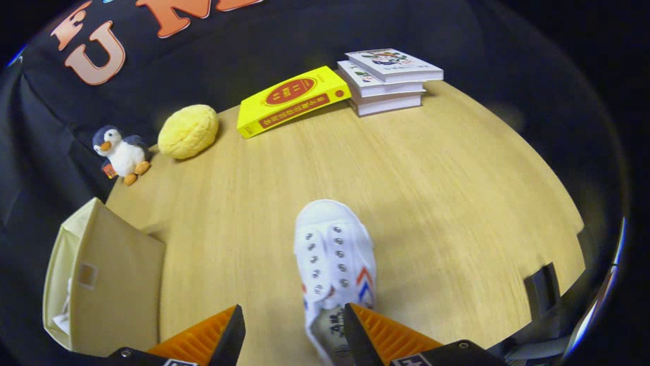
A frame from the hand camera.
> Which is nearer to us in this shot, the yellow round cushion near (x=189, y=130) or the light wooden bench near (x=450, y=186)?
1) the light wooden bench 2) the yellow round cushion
1
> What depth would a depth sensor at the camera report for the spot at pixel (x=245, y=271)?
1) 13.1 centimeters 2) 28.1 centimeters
2
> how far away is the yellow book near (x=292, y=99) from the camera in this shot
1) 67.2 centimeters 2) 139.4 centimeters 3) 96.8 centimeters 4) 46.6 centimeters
4
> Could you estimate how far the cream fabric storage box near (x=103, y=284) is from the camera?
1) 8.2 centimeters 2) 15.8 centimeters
2
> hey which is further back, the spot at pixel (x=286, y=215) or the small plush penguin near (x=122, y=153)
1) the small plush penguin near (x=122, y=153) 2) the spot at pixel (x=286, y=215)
1
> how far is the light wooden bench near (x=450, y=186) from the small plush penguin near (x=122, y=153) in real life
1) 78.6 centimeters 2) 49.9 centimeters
1
